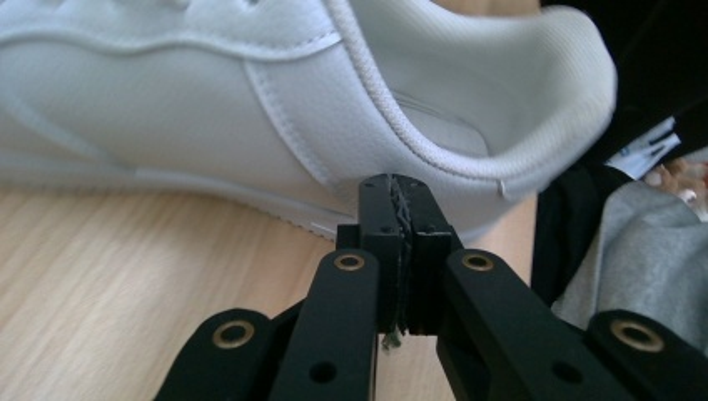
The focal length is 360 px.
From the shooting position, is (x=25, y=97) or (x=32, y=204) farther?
(x=32, y=204)

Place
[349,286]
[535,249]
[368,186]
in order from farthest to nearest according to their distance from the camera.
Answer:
[535,249] → [368,186] → [349,286]

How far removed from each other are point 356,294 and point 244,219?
0.351 ft

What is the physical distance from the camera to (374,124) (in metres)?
0.103

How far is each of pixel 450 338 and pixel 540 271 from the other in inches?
5.85

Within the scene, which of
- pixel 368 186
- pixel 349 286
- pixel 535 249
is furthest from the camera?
pixel 535 249

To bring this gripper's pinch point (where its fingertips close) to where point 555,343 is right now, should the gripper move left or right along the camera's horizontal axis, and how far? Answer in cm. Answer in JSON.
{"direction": "right", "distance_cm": 2.0}

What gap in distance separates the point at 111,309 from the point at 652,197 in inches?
11.03

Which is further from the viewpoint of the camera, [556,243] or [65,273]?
[556,243]

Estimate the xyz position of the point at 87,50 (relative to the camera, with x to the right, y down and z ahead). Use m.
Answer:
(-0.080, -0.045, 0.108)

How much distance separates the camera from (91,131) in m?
0.122

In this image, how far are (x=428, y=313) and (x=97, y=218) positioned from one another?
0.434 feet

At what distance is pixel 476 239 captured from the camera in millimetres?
195

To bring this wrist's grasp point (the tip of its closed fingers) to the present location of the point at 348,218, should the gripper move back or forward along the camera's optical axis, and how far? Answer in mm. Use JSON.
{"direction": "forward", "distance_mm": 43}

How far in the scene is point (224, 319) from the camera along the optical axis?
0.204 ft

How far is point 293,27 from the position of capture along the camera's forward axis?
9.8 cm

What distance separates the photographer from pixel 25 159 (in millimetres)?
131

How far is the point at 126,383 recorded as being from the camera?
0.124 m

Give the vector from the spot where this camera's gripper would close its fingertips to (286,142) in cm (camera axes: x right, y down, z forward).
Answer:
(-3.3, -2.2, 1.2)

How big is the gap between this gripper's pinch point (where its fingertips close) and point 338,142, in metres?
0.027

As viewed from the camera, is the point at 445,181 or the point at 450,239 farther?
the point at 445,181

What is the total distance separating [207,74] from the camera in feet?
0.357

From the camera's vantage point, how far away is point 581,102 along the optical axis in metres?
0.126

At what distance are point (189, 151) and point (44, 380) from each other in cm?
8.8

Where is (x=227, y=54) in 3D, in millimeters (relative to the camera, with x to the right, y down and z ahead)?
(-37, -43, 105)

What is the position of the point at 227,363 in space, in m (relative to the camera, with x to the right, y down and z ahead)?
(-0.019, 0.024, 0.053)

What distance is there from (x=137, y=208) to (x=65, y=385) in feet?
0.214
